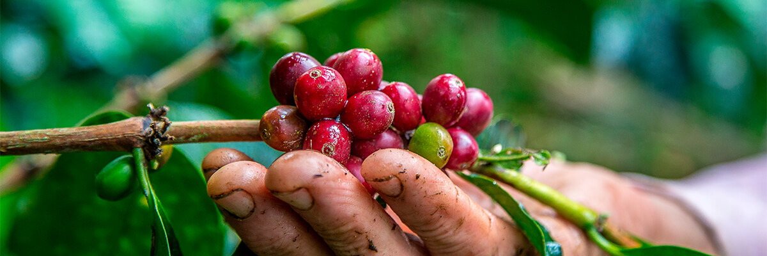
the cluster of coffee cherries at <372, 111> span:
2.3 in
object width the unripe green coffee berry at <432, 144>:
0.5 in
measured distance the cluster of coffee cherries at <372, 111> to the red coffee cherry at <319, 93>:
0.6 in
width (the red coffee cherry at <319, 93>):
0.5 in
